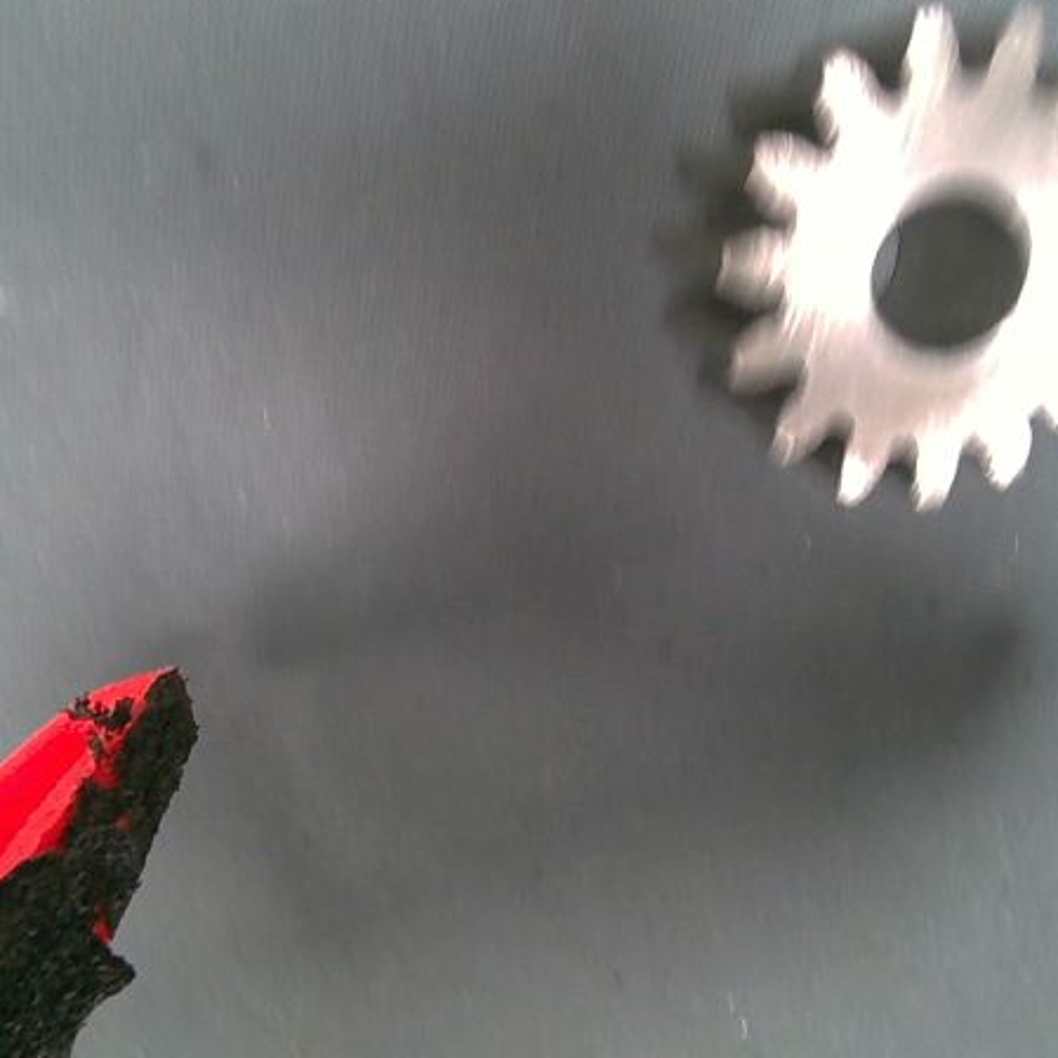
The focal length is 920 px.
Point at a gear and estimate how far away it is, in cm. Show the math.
Position in the image: (1009, 144)
Opposite edges: (934, 8), (945, 498)
Size in the image = sqrt((945 - 934)^2 + (498 - 8)^2) = 490 px
Actual size ≈ 5.5 cm
Depth = focal length * actual size / size in the image = 920 * 5.5 / 490 = 10.3 cm
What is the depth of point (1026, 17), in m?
0.102
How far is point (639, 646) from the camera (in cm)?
12.3
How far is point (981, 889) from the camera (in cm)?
14.6
